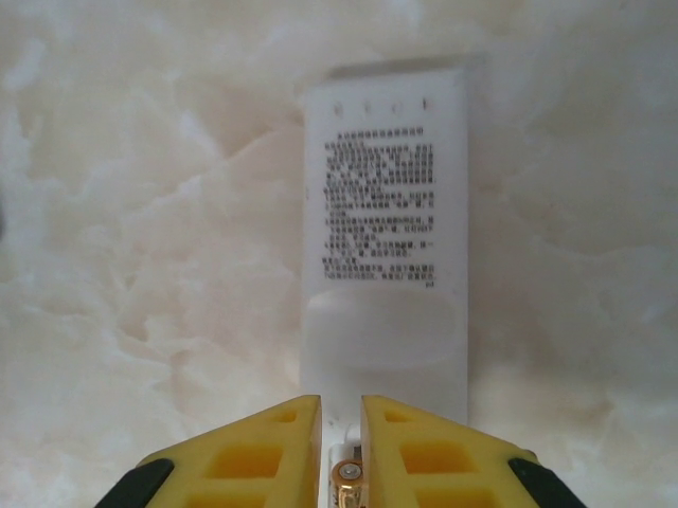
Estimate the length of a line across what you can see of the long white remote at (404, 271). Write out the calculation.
Physical size ~ 4.6 cm
Opposite edges: (305, 271), (467, 272)
Apparent size = sqrt((467 - 305)**2 + (272 - 271)**2) = 162 px
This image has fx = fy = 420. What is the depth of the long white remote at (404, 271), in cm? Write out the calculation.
Distance from the camera = focal length * physical size / apparent size = 420 * 4.6 / 162 = 11.9 cm
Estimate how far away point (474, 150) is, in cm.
12.9
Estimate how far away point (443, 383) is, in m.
0.111
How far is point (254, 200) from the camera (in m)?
0.146
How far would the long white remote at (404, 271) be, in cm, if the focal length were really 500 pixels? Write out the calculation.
Distance from the camera = focal length * physical size / apparent size = 500 * 4.6 / 162 = 14.2 cm
